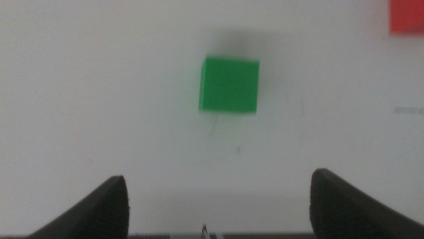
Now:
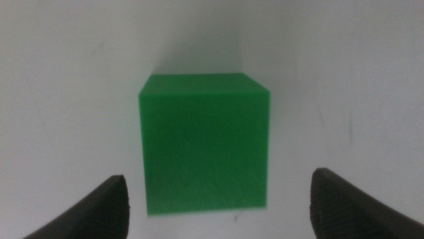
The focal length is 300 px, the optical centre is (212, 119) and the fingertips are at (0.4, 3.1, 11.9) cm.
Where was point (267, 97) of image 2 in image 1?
[258, 65]
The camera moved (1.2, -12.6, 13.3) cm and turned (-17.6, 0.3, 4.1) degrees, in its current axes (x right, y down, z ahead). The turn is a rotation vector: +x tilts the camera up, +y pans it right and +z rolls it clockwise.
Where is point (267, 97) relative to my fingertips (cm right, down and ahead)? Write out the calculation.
Match in image 1: (258, 65)
Lens distortion: small
Corrected for the turn = (258, 65) rotated by (17.6, -0.3, -4.1) degrees = (254, -43)
Disparity in y = -43 - 97 = -140 px
Pixels from centre = -43 - 119 = -162 px
Depth = (focal length × move down - pixels from centre × move ahead) / disparity = (300 × (-12.6) - (-162) × 13.3) / (-140) = (-3780 - (-2154.6)) / (-140) = -1625.4 / (-140) = 11.6 cm
Right of the camera = (x - centre x) × depth / focal length = (267 - 212) × 11.6 / 300 = 2.1 cm
Down from the camera = (y - centre y) × depth / focal length = (97 - 119) × 11.6 / 300 = -0.9 cm
Offset = (right, down, depth) - fingertips = (2.1, -0.9, 11.6) - (0.4, 3.1, 11.9) = (1.7, -4.0, -0.3) cm
If I closed now, would that point be between the fingertips? no
